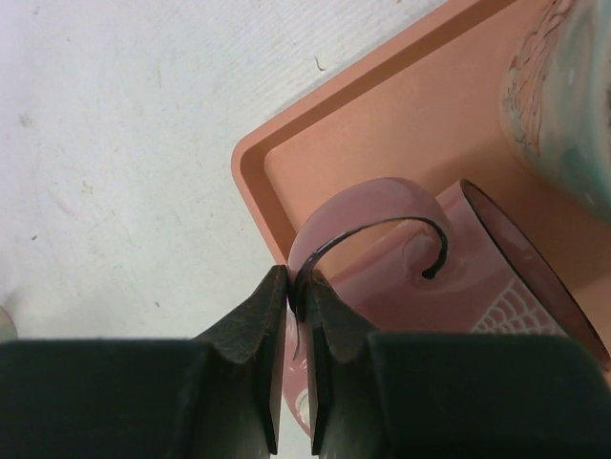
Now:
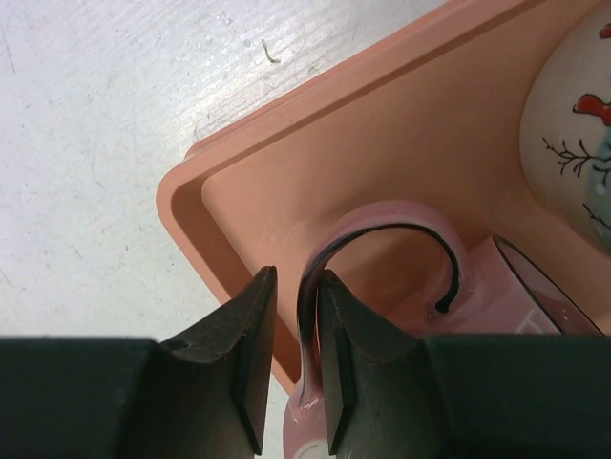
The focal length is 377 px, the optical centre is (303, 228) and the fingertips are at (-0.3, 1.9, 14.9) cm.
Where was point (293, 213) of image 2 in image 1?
[328, 178]
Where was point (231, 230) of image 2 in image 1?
[283, 194]
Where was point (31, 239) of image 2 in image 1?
[151, 207]
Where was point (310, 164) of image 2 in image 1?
[341, 137]
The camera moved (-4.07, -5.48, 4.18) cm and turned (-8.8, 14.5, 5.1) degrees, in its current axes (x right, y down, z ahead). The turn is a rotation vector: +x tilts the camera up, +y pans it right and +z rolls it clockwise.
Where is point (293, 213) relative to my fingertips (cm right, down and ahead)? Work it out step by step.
Match in image 1: (328, 178)
Lens distortion: small
Without the rotation = (328, 178) rotated by (8.8, -14.5, -5.1) degrees = (223, 118)
Shift in y = 118 − 213 = -95 px
Pixels from centre = 118 − 228 = -110 px
Depth = (focal length × move down − pixels from centre × move ahead) / shift = (377 × (-5.48) − (-110) × 4.18) / (-95) = (-2065.96 − (-459.8)) / (-95) = -1606.16 / (-95) = 16.9 cm
Right of the camera = (x − centre x) × depth / focal length = (293 − 303) × 16.9 / 377 = -0.4 cm
Down from the camera = (y − centre y) × depth / focal length = (213 − 228) × 16.9 / 377 = -0.7 cm
From the fingertips = (right, down, depth) − fingertips = (-0.4, -0.7, 16.9) − (-0.3, 1.9, 14.9) = (-0.1, -2.6, 2.0) cm
Between the fingers? no
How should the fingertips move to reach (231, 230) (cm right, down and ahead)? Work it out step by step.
Match in image 1: (283, 194)
Lens distortion: small
Without the rotation = (283, 194) rotated by (8.8, -14.5, -5.1) degrees = (176, 137)
Shift in y = 137 − 230 = -93 px
Pixels from centre = 137 − 228 = -91 px
Depth = (focal length × move down − pixels from centre × move ahead) / shift = (377 × (-5.48) − (-91) × 4.18) / (-93) = (-2065.96 − (-380.38)) / (-93) = -1685.58 / (-93) = 18.1 cm
Right of the camera = (x − centre x) × depth / focal length = (231 − 303) × 18.1 / 377 = -3.5 cm
Down from the camera = (y − centre y) × depth / focal length = (230 − 228) × 18.1 / 377 = 0.1 cm
From the fingertips = (right, down, depth) − fingertips = (-3.5, 0.1, 18.1) − (-0.3, 1.9, 14.9) = (-3.2, -1.8, 3.2) cm
Between the fingers? no
